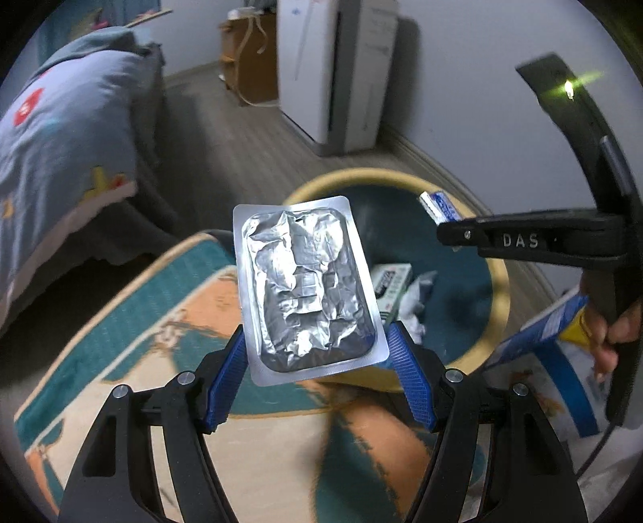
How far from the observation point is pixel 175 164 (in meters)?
0.734

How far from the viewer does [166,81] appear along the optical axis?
1677 mm

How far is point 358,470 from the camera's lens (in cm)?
14.6

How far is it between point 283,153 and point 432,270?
25.27 inches

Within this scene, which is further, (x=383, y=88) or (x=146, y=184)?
(x=383, y=88)

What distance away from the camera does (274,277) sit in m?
0.115

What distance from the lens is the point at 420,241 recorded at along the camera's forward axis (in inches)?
13.72

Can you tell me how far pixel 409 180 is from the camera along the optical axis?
0.965 ft

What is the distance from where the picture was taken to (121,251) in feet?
1.124

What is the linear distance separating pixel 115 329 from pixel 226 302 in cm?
14.0

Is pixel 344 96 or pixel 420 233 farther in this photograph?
pixel 344 96

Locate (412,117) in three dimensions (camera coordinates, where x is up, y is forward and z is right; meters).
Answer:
(0.484, 0.666, 0.295)

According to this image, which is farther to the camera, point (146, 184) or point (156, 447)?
point (146, 184)

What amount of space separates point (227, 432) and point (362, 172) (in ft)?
1.031

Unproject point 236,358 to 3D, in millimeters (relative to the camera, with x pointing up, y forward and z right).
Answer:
(-37, 89, -34)

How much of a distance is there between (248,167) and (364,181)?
0.551 m

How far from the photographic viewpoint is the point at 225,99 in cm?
111.7
